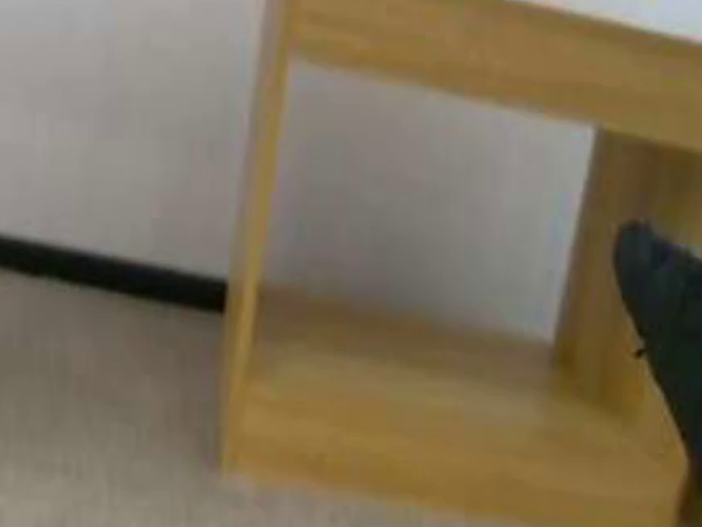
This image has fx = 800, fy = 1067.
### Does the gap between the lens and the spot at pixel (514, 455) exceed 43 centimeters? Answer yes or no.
yes

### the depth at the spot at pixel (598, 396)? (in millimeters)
Maybe 1247 millimeters.

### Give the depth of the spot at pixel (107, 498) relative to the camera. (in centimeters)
86.7 centimeters, roughly.

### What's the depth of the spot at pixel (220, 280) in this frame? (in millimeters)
Looks like 1450 millimeters.

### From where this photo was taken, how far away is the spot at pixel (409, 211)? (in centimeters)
The spot at pixel (409, 211) sits about 147.3 centimeters away.

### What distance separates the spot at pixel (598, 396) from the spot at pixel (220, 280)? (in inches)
25.6 inches or so.

